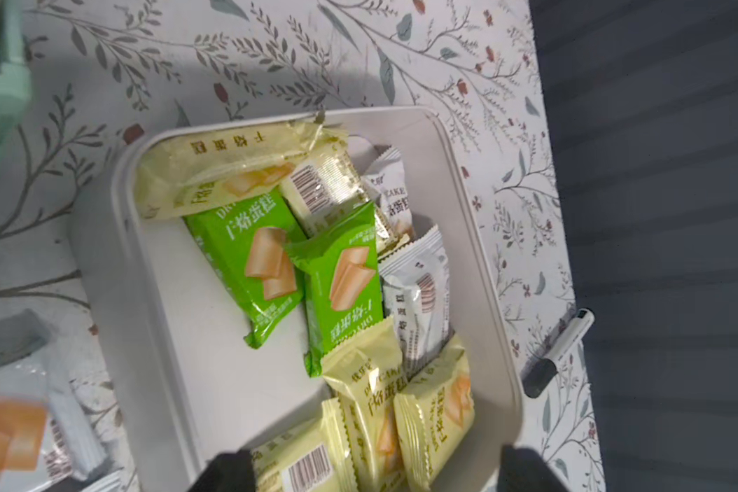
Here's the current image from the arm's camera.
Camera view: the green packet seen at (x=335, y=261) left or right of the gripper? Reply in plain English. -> In the photo, the green packet seen at (x=335, y=261) is found to the left of the gripper.
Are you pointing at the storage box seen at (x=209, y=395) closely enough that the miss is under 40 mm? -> nope
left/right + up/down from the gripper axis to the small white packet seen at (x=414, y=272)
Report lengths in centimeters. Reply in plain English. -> To center the small white packet seen at (x=414, y=272) on the tool axis, the gripper moves 2.6 cm right and 6.0 cm down.
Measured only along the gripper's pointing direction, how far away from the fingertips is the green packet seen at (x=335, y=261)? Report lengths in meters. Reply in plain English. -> To be level with the green packet seen at (x=335, y=261), the gripper must still advance 0.121 m.
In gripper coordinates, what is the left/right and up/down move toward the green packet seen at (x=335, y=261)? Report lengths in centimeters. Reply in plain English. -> The alignment correction needed for the green packet seen at (x=335, y=261) in the gripper's frame is 1.5 cm left and 3.2 cm down.
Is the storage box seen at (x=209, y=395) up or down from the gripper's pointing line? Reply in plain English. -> In the gripper frame, the vertical direction toward the storage box seen at (x=209, y=395) is down.
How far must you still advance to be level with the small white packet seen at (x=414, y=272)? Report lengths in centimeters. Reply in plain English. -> The along-axis distance from the fingertips to the small white packet seen at (x=414, y=272) works out to 15.5 cm.
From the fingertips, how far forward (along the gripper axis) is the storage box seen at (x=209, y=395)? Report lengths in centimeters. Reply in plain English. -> The storage box seen at (x=209, y=395) lies ahead of the gripper tips, along the gripper axis, by 8.4 cm.
